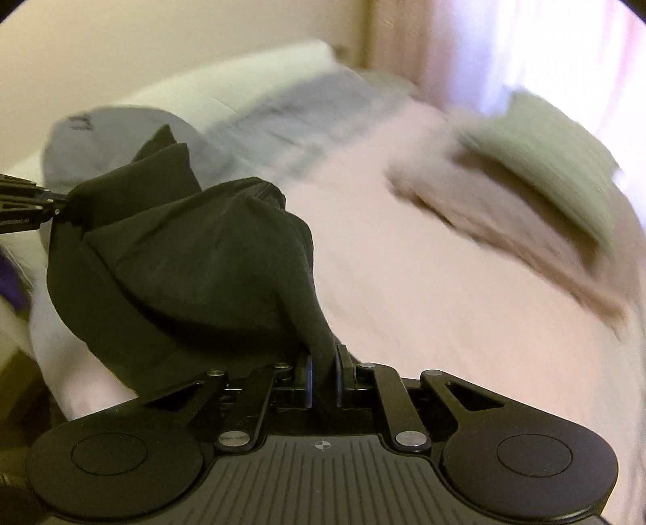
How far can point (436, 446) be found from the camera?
0.181 ft

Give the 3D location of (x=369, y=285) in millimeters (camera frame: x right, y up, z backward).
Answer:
(82, -17, -443)

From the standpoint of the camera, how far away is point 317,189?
0.589 metres

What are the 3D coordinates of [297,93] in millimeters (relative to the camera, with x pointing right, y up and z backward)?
(-60, 614, -881)

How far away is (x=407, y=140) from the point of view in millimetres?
739

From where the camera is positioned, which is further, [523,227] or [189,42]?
[189,42]

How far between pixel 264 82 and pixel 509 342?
38.96 inches

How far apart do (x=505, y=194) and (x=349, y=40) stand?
1311 mm

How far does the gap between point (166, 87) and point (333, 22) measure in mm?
985

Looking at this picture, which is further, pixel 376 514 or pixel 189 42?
pixel 189 42

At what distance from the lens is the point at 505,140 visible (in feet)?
1.491

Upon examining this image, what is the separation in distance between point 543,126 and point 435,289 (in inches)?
16.00

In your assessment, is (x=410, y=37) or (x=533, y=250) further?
(x=410, y=37)

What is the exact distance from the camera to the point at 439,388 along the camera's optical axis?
75mm

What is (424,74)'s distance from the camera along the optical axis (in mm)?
1183

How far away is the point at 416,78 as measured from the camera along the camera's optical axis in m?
1.234

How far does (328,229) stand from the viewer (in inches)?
20.36
